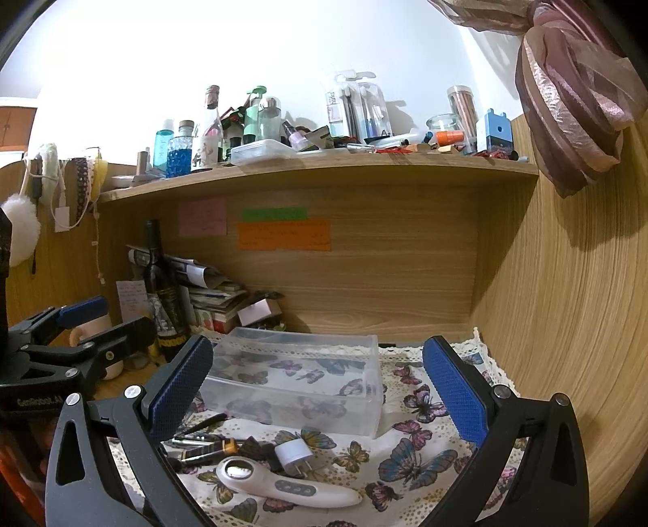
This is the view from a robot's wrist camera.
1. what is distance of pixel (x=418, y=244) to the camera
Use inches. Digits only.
18.8
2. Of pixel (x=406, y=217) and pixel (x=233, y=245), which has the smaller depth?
pixel (x=406, y=217)
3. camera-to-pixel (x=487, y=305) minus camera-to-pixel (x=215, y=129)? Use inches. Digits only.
2.4
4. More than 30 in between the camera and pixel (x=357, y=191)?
No
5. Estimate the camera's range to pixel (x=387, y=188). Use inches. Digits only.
18.2
